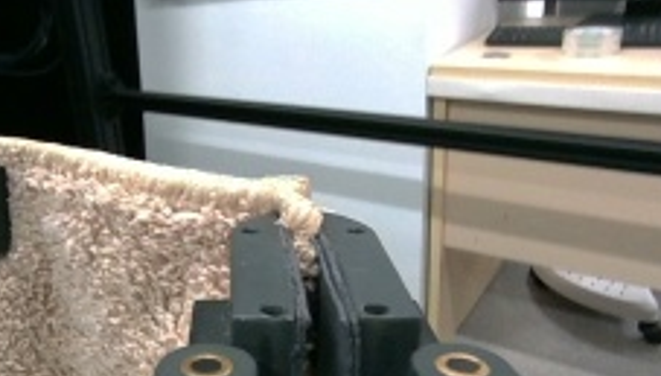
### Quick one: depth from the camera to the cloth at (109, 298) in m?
0.14 m

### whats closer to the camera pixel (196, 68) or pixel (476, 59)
pixel (476, 59)

